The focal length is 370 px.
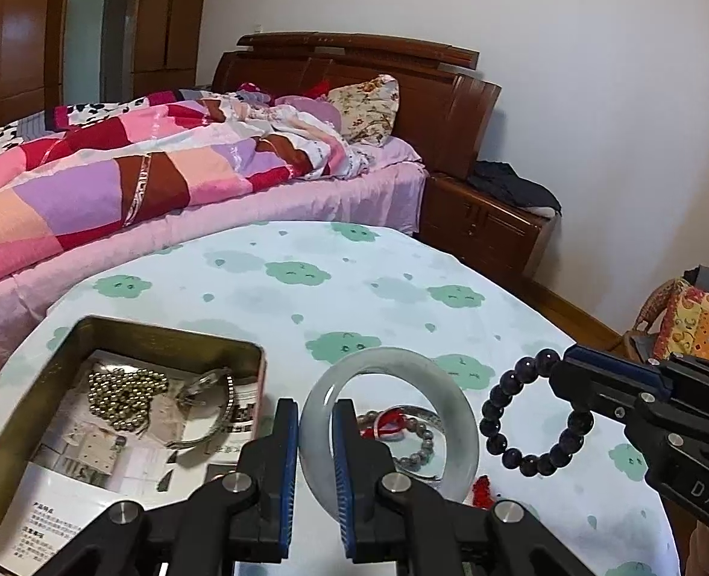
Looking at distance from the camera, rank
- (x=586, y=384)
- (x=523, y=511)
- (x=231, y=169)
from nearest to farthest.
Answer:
(x=523, y=511) < (x=586, y=384) < (x=231, y=169)

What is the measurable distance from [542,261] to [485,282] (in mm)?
1446

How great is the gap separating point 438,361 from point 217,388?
7.69 inches

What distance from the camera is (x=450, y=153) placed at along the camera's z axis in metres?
1.547

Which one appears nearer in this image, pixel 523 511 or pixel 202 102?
pixel 523 511

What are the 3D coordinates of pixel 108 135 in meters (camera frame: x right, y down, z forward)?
(-0.704, -0.470, 0.852)

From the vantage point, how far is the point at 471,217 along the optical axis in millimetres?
1461

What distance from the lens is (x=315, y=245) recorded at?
0.458 metres

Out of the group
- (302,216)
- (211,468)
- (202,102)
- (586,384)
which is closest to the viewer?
(586,384)

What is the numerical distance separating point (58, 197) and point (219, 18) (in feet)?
9.571

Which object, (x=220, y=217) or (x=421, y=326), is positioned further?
(x=220, y=217)

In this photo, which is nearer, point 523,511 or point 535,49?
point 523,511

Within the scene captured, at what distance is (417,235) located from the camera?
165.5 centimetres

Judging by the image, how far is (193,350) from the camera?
250 millimetres

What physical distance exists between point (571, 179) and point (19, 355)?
1.881m

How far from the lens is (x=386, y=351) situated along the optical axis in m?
0.138

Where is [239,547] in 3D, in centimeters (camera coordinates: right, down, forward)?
(-2.2, 5.4, 6.0)

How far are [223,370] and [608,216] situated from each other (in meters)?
1.762

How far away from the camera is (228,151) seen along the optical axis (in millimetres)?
1005

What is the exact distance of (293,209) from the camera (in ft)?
3.408

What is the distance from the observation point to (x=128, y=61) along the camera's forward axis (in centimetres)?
223.0

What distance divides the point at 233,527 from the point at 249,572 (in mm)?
141

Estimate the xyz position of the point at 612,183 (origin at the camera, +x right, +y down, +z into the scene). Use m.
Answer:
(1.178, -0.487, 1.335)
